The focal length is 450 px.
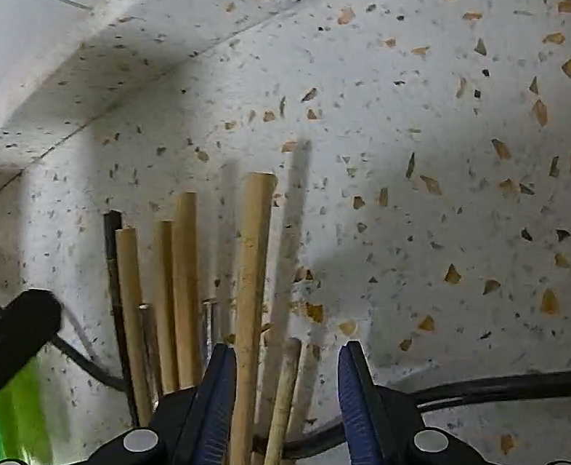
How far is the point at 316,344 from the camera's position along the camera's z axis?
14.4 cm

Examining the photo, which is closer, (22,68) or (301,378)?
(301,378)

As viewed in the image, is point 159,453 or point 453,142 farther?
point 453,142

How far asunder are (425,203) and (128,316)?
122 mm

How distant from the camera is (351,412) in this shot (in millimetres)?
99

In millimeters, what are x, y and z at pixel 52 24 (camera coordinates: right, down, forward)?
(-98, -88, 156)

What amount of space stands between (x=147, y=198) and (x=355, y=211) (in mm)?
103

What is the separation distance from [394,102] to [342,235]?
0.044 metres

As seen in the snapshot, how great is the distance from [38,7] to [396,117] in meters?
0.143

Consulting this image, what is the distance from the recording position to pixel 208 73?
176mm

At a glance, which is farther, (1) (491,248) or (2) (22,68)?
(2) (22,68)

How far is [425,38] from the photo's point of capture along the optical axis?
0.124m

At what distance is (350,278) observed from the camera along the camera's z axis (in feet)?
0.452

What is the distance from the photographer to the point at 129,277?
0.171 m

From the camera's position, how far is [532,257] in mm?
106

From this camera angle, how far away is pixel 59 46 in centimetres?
16.7

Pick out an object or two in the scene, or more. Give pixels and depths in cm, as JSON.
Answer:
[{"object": "speckled bench", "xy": [514, 126], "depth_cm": 10.9}]

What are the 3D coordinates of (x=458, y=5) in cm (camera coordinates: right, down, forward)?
(5.3, -7.0, 11.7)
